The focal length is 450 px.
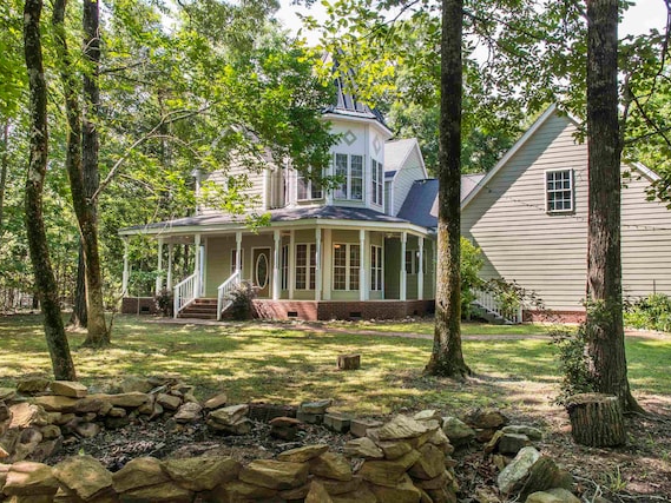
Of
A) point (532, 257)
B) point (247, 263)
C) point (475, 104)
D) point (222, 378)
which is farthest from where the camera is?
point (247, 263)

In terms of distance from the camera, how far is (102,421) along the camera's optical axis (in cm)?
393

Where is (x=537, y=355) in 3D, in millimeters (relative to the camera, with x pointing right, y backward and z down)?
(3812, -8382, 1961)

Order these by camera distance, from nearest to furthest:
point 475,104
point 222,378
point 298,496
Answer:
1. point 298,496
2. point 222,378
3. point 475,104

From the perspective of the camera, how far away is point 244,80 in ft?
33.6

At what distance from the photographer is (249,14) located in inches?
462

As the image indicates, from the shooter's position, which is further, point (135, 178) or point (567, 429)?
point (135, 178)

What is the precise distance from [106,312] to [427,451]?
20010 mm

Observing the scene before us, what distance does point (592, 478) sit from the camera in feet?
9.62

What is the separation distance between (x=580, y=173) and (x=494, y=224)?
3.22m

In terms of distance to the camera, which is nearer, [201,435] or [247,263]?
[201,435]

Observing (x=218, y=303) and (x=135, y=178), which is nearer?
(x=135, y=178)

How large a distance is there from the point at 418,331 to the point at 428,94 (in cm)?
654

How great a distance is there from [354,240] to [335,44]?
10224mm

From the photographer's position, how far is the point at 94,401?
3.89 meters

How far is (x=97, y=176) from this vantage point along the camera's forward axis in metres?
10.8

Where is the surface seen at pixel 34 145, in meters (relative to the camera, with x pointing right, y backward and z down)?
(-3.13, -4.75, -1.10)

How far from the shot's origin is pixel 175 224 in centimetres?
1809

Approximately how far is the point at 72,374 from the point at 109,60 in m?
10.9

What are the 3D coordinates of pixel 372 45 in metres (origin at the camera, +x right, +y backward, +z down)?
(0.66, -8.03, -3.70)

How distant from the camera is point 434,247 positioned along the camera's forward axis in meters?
19.7

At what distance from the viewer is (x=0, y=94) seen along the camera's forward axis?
4.89m

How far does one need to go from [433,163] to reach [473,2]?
25.4 metres
